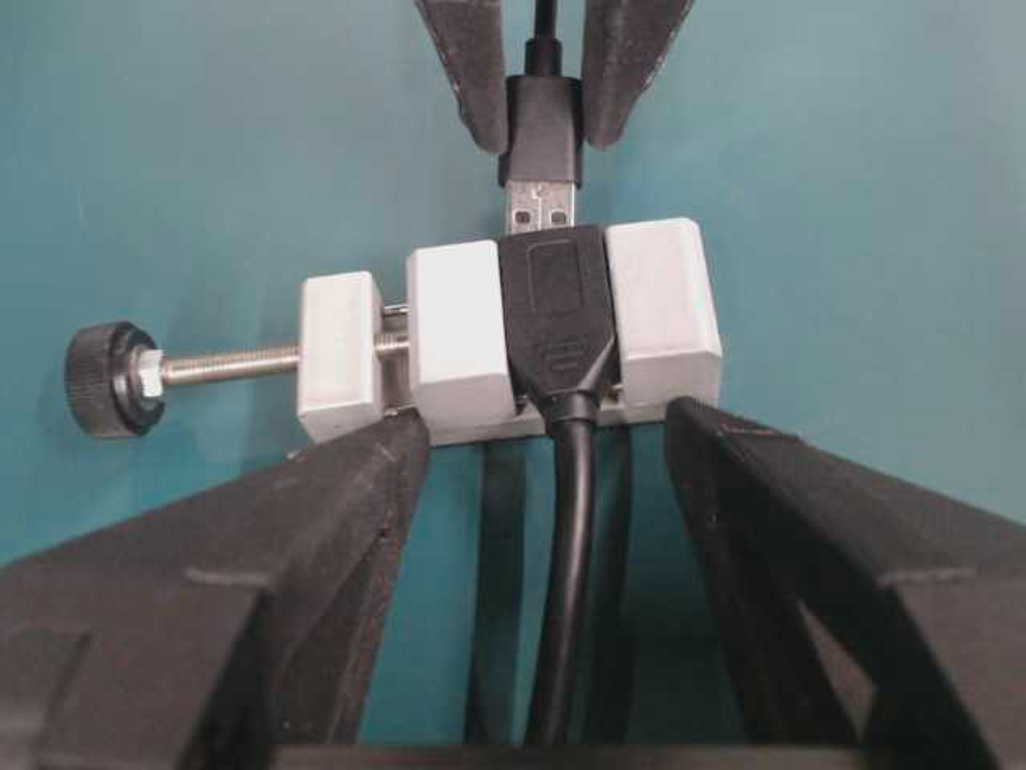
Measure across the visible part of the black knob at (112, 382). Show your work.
True span ≈ 1.5 cm
Opposite edges: (105, 325), (119, 436)
Span in the image = sqrt((119 - 105)^2 + (436 - 325)^2) = 112 px
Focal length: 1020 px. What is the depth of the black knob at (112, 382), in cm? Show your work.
Depth = focal length * true span / span in the image = 1020 * 1.5 / 112 = 13.7 cm
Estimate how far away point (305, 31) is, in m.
0.190
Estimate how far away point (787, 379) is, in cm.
14.8
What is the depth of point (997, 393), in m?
0.143
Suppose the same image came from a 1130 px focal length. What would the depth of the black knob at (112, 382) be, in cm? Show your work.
Depth = focal length * true span / span in the image = 1130 * 1.5 / 112 = 15.1 cm
